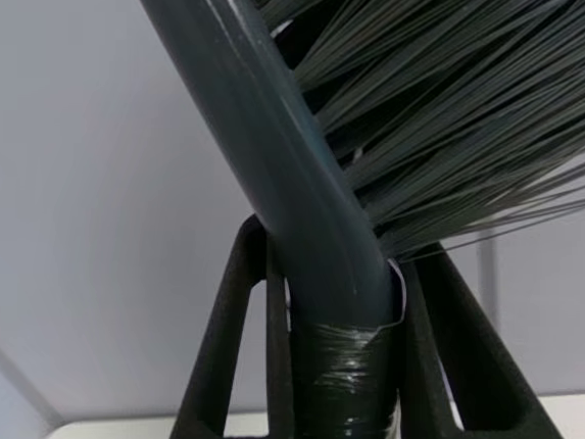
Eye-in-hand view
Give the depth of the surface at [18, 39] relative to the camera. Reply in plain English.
In camera coordinates, the surface at [18, 39] has a depth of 378 mm.
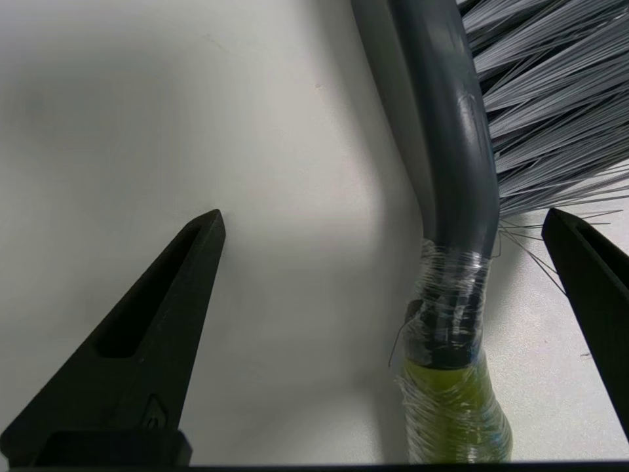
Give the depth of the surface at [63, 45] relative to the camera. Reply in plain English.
In camera coordinates, the surface at [63, 45] has a depth of 140 mm.
